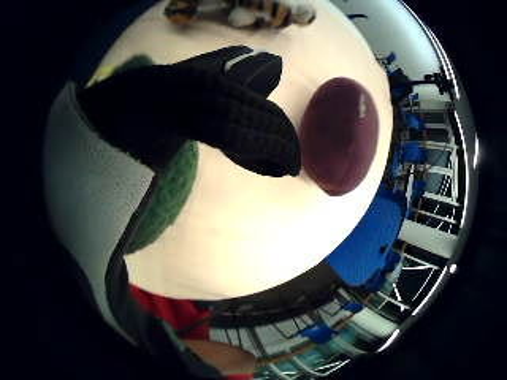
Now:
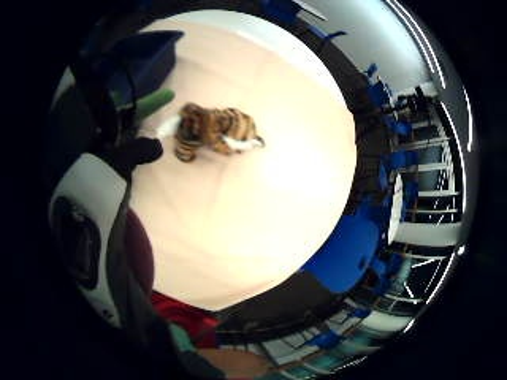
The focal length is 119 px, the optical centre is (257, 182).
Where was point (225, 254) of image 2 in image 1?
[231, 216]
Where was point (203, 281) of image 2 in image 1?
[185, 268]
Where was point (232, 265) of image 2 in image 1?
[241, 241]
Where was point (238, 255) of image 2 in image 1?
[256, 222]
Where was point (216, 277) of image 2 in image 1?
[209, 264]
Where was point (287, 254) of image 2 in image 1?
[328, 226]
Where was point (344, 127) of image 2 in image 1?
[382, 86]
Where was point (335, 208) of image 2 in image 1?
[377, 172]
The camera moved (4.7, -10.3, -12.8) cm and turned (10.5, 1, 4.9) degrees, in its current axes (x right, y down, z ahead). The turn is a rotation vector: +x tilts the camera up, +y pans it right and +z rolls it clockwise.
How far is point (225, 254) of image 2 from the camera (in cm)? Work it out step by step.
Match in image 1: (231, 216)
Lens distortion: too large to triangulate
Depth ≈ 24.4 cm
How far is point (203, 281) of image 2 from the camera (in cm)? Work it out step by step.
Match in image 1: (185, 268)
Lens distortion: too large to triangulate
Depth ≈ 22.1 cm
